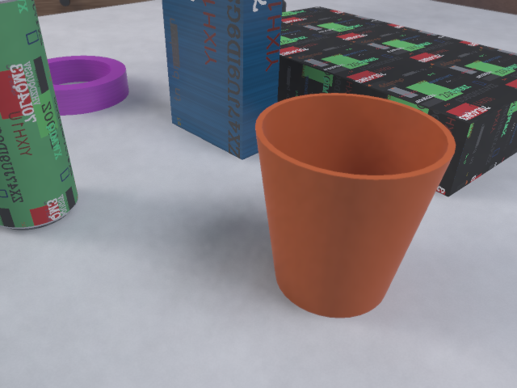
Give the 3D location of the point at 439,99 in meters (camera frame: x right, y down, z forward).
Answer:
(0.127, -0.066, 0.323)

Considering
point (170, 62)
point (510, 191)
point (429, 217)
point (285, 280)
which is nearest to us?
point (285, 280)

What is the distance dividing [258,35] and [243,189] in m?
0.107

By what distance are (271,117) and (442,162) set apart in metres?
0.081

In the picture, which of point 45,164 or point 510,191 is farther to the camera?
point 510,191

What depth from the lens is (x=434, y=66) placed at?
0.386 meters

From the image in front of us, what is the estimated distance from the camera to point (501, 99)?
32.8cm

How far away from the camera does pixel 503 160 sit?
0.368m

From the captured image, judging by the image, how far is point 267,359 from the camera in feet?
0.679

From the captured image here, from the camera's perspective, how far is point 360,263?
20.1cm

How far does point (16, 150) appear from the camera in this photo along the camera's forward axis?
0.817 ft

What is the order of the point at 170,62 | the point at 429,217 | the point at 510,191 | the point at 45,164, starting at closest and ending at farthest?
the point at 45,164
the point at 429,217
the point at 510,191
the point at 170,62

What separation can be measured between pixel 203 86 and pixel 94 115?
12.6 centimetres

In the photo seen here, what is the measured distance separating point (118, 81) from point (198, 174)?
16.4 centimetres

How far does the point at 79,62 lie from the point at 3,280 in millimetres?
308

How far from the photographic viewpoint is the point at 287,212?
19.8 cm

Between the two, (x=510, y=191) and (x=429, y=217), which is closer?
(x=429, y=217)

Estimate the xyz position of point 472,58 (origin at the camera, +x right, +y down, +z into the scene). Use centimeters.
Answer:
(19.1, -12.0, 40.9)

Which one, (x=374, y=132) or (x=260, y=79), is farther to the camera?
(x=260, y=79)

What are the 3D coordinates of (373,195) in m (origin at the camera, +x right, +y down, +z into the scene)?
(0.044, 0.000, 0.174)

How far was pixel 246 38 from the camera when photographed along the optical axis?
1.019ft

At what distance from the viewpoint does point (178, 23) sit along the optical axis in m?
0.352

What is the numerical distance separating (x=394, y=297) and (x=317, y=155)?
0.085m
